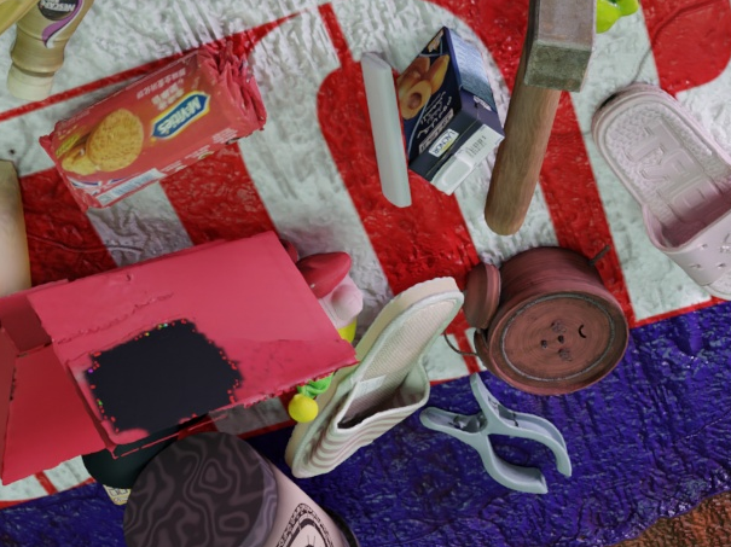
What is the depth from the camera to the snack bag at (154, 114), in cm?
83.2
